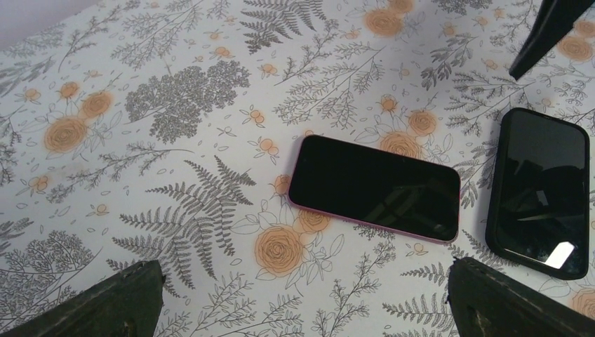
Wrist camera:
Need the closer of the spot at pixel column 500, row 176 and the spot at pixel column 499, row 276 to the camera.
The spot at pixel column 499, row 276
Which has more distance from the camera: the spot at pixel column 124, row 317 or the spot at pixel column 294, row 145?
The spot at pixel column 294, row 145
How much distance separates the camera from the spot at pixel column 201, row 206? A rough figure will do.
265 mm
